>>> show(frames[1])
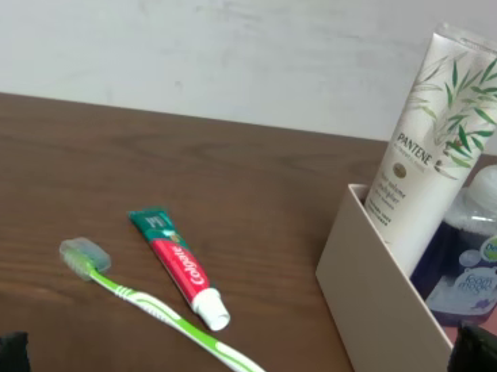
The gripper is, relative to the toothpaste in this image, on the right.
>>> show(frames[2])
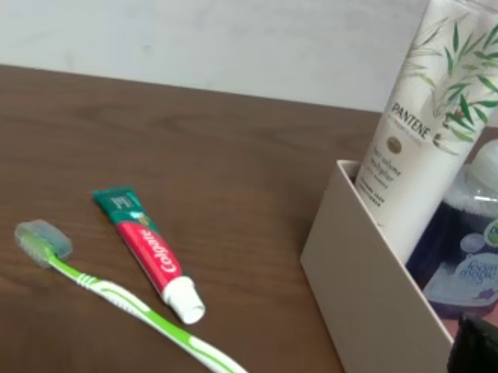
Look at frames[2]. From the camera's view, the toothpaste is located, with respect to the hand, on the left.
